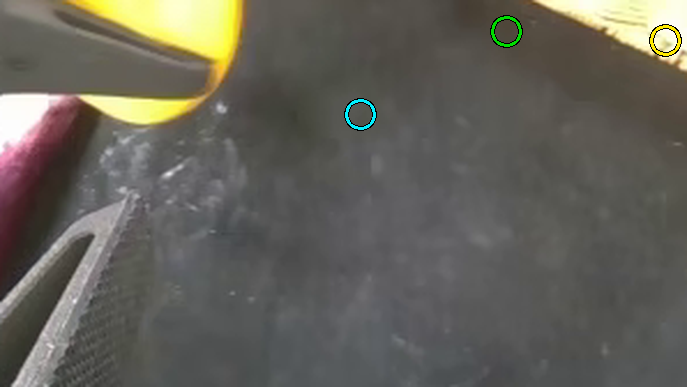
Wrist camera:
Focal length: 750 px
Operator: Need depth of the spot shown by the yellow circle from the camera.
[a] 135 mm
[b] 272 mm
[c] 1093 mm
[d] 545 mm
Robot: b
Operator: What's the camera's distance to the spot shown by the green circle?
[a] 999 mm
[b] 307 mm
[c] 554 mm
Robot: b
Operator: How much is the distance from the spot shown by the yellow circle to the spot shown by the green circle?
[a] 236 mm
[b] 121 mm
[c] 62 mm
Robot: c
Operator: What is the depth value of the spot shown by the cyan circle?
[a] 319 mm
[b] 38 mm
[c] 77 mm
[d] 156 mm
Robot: a
